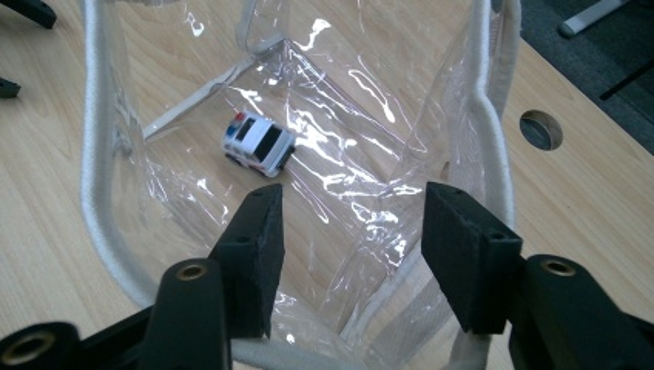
Measured across, the small toy car comes to 5 cm.
A straight line from the small toy car at (258, 142) to the bag at (375, 76) would be 15 cm long.
